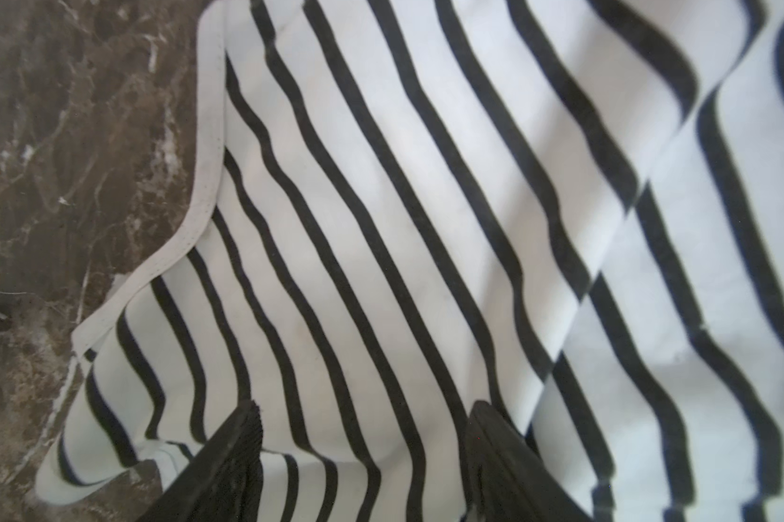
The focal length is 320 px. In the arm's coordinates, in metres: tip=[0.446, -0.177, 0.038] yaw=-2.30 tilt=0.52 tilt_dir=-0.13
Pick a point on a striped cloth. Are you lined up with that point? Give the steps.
Striped cloth: pixel (507, 194)
Where the gripper would land: (382, 382)
Gap right in the image ≈ 0.041 m
Gap up in the image ≈ 0.062 m
Image right, in the arm's axes = (cos(yaw), sin(yaw)) = (cos(-2.30), sin(-2.30)) = (-0.666, -0.746)
Image up, in the arm's axes = (-sin(yaw), cos(yaw)) = (0.746, -0.666)
Move = gap right * image right + gap up * image up = 0.041 * (-0.666, -0.746) + 0.062 * (0.746, -0.666) = (0.019, -0.072) m
Target = tip + move = (0.446, -0.177) + (0.019, -0.072) = (0.465, -0.249) m
Distance to move = sqrt(0.019^2 + (-0.072)^2) = 0.074 m
Lined up (within 0.02 m)? 0.074 >= 0.02, so no
